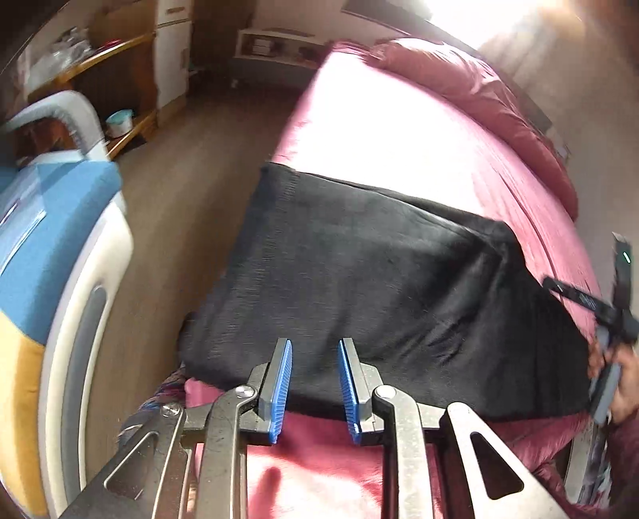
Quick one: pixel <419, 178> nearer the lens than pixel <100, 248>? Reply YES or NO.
YES
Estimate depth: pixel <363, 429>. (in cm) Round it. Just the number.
6
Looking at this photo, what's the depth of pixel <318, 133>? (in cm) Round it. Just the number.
26
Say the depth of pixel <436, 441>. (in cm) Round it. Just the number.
6
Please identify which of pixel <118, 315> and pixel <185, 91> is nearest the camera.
pixel <118, 315>
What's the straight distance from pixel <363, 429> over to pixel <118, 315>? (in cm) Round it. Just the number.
71
